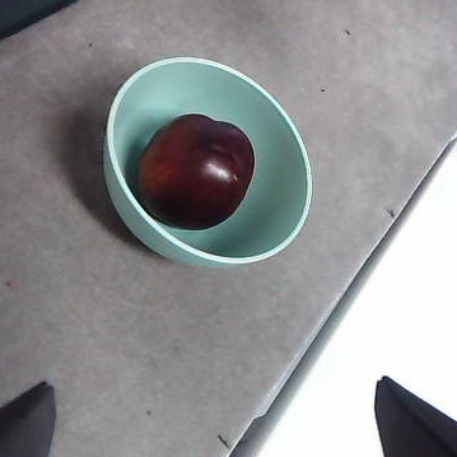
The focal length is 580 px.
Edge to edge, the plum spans 6.0 cm.
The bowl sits 32.9 cm from the camera.
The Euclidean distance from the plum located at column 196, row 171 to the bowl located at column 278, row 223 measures 6.1 cm.
